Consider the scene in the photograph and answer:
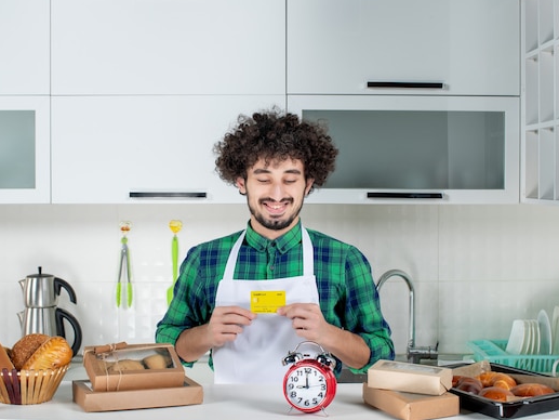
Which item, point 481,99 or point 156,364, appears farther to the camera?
point 481,99

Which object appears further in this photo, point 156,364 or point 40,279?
point 40,279

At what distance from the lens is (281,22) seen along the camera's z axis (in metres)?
2.69

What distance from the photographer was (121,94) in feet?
8.83

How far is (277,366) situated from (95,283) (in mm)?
1192

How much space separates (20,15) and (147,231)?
865 millimetres

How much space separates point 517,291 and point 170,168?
1.37m

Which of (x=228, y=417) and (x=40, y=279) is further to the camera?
(x=40, y=279)

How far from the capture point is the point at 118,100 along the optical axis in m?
2.69

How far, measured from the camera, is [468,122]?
2.76 metres

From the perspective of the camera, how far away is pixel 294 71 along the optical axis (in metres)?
2.69

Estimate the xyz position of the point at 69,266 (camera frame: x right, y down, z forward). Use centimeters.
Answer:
(-76, 20, 310)

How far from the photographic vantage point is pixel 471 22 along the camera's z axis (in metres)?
2.74

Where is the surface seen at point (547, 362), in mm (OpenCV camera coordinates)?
(851, 482, 2720)

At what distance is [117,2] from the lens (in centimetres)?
269

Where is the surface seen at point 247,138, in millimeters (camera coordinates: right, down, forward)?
(-79, -175, 2094)

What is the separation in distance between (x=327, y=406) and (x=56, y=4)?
5.57 ft

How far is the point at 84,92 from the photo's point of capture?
2.69m

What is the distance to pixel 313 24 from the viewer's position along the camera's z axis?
2692 mm

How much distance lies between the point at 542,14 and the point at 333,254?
42.6 inches

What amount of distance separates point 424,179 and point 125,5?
43.0 inches
